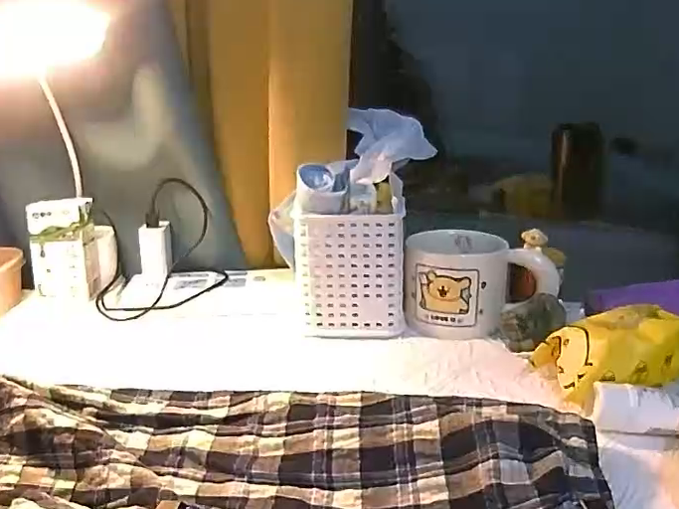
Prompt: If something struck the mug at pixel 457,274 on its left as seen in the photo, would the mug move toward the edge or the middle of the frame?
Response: the edge

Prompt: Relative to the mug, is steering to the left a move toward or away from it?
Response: away from

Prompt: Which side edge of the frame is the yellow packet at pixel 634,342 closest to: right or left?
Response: right

